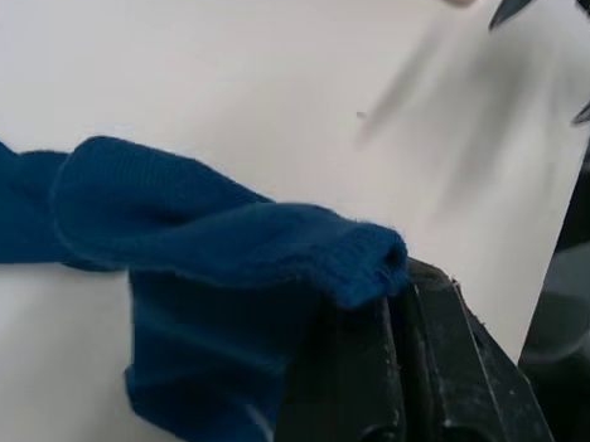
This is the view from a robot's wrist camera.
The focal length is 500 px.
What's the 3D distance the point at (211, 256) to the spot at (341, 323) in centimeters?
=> That's roughly 2.4 cm.
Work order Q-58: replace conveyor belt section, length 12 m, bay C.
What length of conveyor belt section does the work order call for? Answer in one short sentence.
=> The work order calls for a length of 12 m.
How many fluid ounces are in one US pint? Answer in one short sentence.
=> One US pint contains 16 US fluid ounces.
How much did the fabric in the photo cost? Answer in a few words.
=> Can't tell from the photo.
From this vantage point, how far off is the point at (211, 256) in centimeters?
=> Estimated at 7.9 cm.
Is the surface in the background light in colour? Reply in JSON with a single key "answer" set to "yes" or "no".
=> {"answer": "yes"}
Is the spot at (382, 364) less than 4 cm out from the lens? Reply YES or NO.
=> NO
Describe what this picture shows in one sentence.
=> A dark gripper holds a piece of blue fabric above a pale, plain surface.
